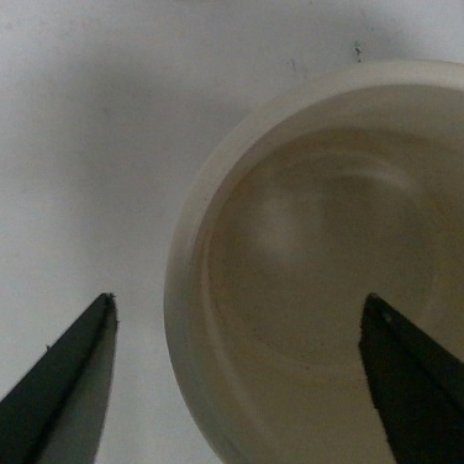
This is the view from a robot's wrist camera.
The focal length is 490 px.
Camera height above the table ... 17.7 cm
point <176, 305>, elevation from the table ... 8.1 cm
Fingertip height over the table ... 7.4 cm
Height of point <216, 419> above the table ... 8.2 cm
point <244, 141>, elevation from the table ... 8.3 cm
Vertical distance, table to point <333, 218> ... 0.0 cm
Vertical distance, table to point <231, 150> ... 8.2 cm
